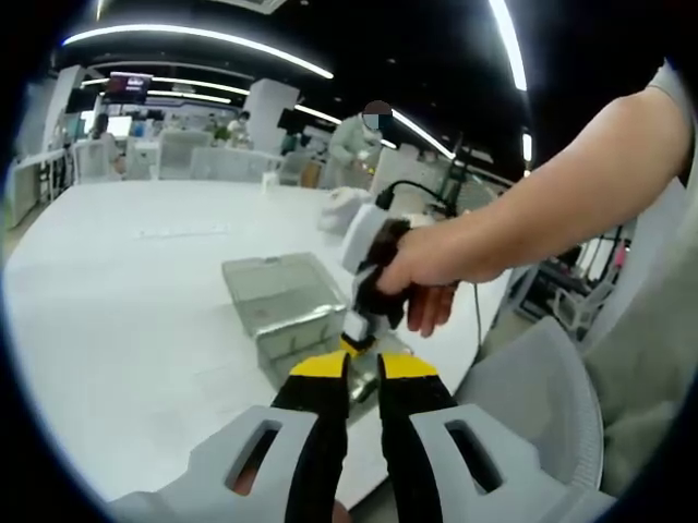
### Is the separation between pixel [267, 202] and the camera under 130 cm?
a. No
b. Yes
b

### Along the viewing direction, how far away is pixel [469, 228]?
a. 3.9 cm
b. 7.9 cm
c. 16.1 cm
c

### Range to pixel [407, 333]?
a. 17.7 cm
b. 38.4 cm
b

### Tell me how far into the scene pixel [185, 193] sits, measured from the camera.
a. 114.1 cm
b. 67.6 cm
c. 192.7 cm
b

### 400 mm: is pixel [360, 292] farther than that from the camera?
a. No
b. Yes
a

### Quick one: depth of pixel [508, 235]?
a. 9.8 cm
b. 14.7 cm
b

